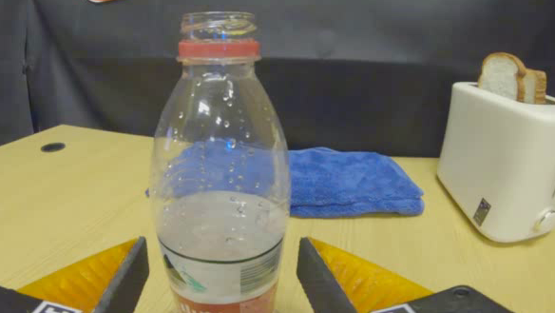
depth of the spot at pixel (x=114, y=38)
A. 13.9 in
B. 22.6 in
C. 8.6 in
B. 22.6 in
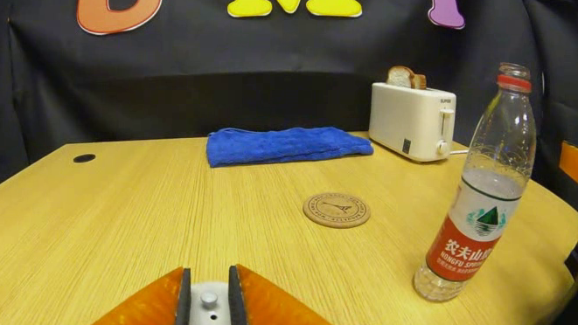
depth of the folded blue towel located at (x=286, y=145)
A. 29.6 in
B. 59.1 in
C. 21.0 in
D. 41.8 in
C. 21.0 in
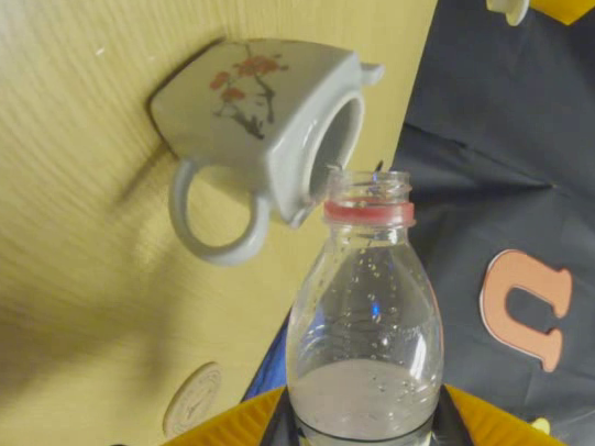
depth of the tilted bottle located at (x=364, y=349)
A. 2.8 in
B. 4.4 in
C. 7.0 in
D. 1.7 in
B. 4.4 in
